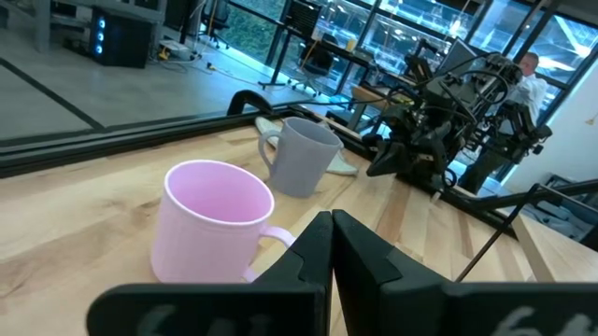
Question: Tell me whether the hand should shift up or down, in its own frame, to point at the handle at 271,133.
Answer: Down.

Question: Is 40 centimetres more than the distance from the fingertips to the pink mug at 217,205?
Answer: Yep.

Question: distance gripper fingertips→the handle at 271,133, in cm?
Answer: ~33 centimetres.

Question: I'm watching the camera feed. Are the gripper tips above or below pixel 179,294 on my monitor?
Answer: Above.

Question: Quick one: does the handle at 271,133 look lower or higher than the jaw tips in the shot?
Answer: Higher.

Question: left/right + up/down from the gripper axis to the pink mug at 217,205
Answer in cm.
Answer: 9 centimetres to the left / 7 centimetres down.

